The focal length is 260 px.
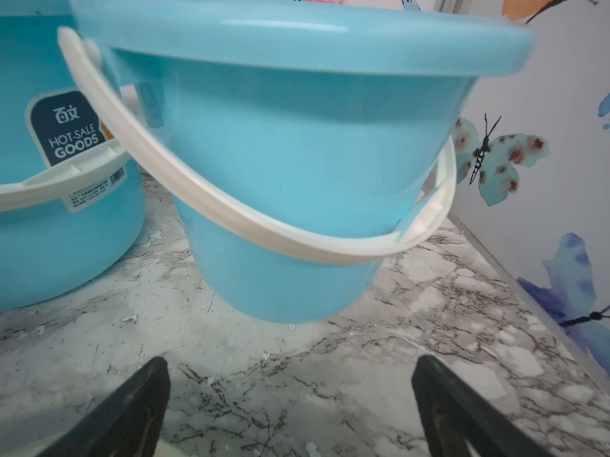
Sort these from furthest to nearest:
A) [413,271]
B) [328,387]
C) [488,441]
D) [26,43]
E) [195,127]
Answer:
[413,271], [328,387], [26,43], [195,127], [488,441]

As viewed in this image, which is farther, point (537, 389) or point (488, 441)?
point (537, 389)

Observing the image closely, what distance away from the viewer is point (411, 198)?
13.0 centimetres

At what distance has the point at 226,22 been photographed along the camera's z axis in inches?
2.36

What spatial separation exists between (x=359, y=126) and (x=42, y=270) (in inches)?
8.69

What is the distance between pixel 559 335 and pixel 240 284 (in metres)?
0.34

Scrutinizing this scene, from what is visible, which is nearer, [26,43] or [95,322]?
[26,43]

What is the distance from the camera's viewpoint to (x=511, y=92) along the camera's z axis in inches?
12.96

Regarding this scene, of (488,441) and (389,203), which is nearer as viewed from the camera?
(488,441)

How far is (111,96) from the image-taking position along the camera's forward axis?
0.07m

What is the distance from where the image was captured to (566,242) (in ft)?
0.92

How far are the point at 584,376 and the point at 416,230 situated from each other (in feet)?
0.62

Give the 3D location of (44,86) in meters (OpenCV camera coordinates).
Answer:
(-0.141, -0.072, 0.127)

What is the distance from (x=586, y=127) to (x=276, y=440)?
36.7 centimetres

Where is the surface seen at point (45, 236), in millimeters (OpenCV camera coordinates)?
(-168, 5, 152)

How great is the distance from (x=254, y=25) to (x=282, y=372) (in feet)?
0.59

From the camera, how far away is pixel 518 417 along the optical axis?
0.17 meters

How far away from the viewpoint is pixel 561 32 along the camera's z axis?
280 millimetres

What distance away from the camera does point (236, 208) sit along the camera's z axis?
0.270 feet

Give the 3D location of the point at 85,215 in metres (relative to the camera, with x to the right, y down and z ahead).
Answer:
(-0.155, -0.009, 0.169)

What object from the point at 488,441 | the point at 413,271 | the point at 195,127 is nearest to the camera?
the point at 488,441

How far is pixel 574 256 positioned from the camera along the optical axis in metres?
0.27

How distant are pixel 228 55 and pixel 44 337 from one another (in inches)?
8.80
